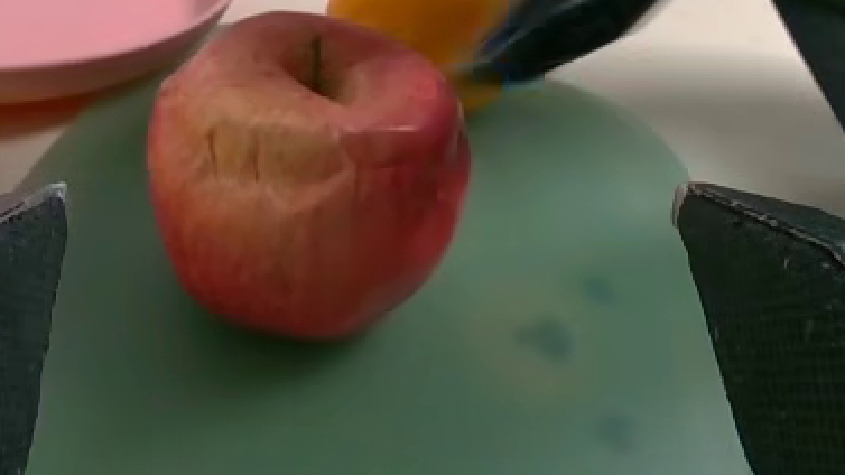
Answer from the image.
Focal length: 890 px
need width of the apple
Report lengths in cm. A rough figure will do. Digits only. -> 7
